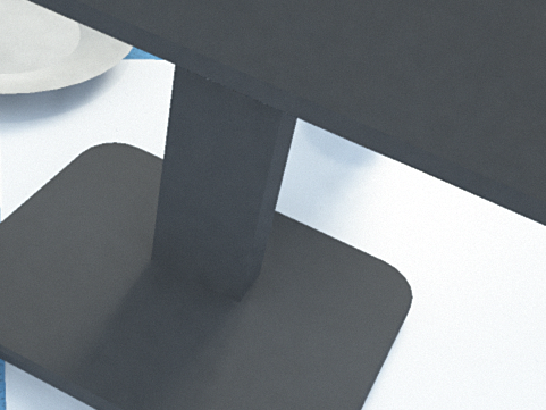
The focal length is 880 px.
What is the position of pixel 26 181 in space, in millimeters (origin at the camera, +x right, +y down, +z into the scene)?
(-146, -14, 527)

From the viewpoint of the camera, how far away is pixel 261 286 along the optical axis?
1.588ft

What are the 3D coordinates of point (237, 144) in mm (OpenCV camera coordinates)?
(-16, -28, 410)

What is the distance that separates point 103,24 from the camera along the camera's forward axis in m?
0.391

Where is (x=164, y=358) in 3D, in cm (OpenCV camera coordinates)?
(-5.4, 7.6, 43.8)

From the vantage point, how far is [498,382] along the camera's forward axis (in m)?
0.476

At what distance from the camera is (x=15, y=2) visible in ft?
2.160

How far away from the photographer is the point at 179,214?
45.4cm

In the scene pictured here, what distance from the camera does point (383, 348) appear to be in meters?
0.467

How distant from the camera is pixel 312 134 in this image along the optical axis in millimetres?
611

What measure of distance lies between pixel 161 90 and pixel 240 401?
0.266 metres

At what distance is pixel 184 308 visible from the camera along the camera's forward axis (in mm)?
464

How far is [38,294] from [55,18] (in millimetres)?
273

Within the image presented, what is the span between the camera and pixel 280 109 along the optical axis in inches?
14.76
